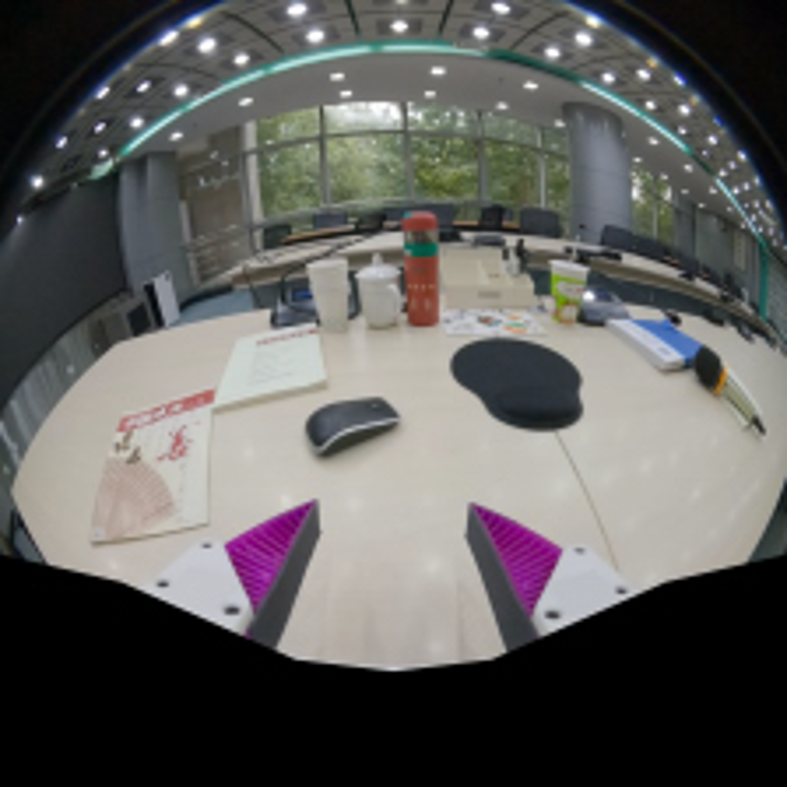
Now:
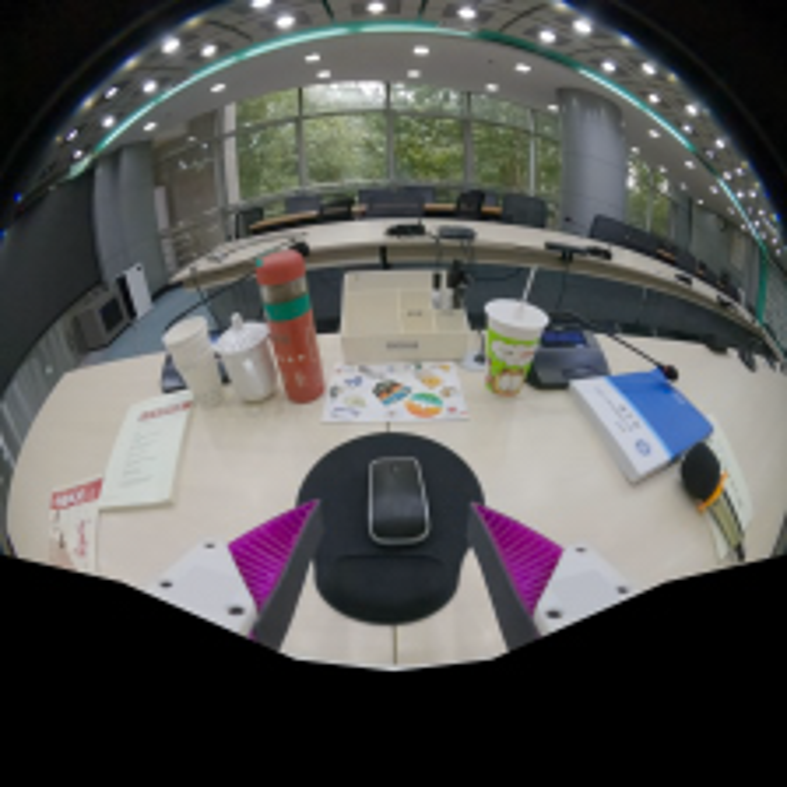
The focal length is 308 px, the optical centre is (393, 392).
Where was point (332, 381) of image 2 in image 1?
[442, 315]
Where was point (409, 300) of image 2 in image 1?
[488, 267]
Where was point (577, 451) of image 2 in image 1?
[623, 353]
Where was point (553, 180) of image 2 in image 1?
[560, 196]
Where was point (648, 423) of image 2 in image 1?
[664, 342]
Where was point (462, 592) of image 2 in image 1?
[586, 410]
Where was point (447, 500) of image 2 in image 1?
[555, 367]
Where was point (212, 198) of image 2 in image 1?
[234, 215]
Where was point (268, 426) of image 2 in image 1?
[402, 339]
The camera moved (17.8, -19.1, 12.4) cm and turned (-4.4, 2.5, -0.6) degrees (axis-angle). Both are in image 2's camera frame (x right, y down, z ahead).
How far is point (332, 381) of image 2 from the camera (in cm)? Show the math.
Same point in image 1: (442, 315)
Lens distortion: small
Corrected for the turn = (442, 315) rotated by (4.4, -2.5, 0.6) degrees = (430, 290)
Parallax in x = 430 − 332 = 98 px
Pixels from centre = 430 − 393 = 37 px
Depth = (focal length × move right − pixels from centre × move ahead) / parallax = (308 × 17.8 − 37 × 12.4) / 98 = (5482.4 − 458.8) / 98 = 5023.6 / 98 = 51.3 cm
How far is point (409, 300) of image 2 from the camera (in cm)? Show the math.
Same point in image 1: (488, 267)
Lens distortion: too large to triangulate
Depth ≈ 55.5 cm
